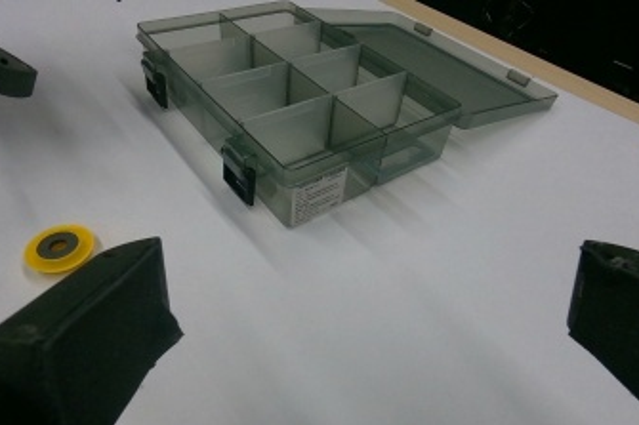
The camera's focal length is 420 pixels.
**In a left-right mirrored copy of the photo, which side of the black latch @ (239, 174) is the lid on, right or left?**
left

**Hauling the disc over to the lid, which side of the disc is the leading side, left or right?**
right

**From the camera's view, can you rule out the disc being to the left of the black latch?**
no

